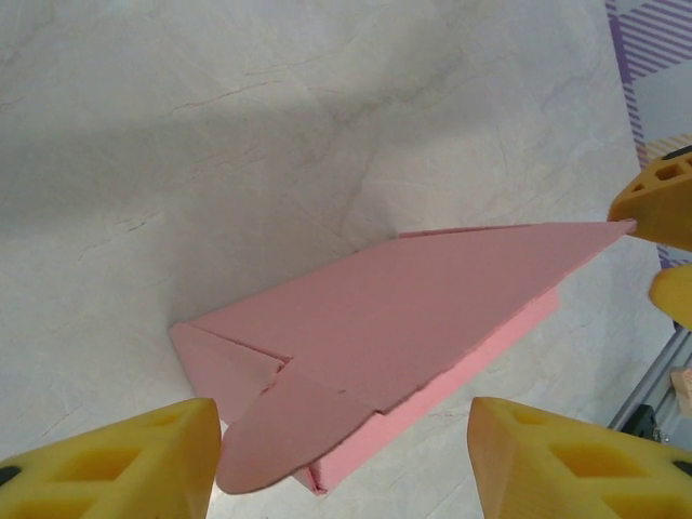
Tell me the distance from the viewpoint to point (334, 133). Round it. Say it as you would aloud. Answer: twenty-six centimetres
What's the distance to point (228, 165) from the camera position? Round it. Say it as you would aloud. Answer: twenty-two centimetres
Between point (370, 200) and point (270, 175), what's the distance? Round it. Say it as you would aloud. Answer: seven centimetres
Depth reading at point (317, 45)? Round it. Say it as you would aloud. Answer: twenty-six centimetres
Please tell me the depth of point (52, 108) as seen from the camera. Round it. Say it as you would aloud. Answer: eighteen centimetres
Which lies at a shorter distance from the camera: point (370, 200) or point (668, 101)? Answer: point (370, 200)
